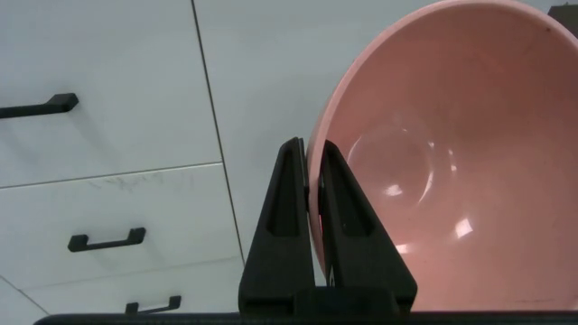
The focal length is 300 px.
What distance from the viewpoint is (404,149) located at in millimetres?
164

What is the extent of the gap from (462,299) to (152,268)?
1.636ft

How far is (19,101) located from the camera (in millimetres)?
309

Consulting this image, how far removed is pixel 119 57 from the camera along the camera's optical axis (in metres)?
0.292

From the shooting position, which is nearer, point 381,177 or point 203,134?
point 381,177

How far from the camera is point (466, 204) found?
163mm

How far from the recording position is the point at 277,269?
6.8 cm

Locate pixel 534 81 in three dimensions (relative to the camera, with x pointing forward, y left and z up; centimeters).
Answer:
(12.7, -10.7, 3.7)

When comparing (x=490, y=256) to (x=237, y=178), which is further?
(x=237, y=178)

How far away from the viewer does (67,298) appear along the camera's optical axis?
1.742ft

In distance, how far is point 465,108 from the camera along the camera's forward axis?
150mm

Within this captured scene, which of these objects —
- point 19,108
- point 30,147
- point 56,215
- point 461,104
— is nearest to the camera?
point 461,104

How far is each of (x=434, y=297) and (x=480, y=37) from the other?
117 millimetres

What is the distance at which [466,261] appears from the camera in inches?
5.95

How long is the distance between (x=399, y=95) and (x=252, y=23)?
7.79 inches

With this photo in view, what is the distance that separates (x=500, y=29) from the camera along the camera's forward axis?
0.358 ft

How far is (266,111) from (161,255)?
1.027 ft

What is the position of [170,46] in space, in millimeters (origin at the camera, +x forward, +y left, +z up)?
(291, 117, 119)

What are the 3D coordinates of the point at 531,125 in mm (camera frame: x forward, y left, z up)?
(141, -118, 20)

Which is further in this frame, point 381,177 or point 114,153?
point 114,153

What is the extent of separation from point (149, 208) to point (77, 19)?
0.810 feet

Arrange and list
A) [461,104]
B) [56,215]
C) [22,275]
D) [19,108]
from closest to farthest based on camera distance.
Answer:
1. [461,104]
2. [19,108]
3. [56,215]
4. [22,275]

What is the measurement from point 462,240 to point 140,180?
0.370m
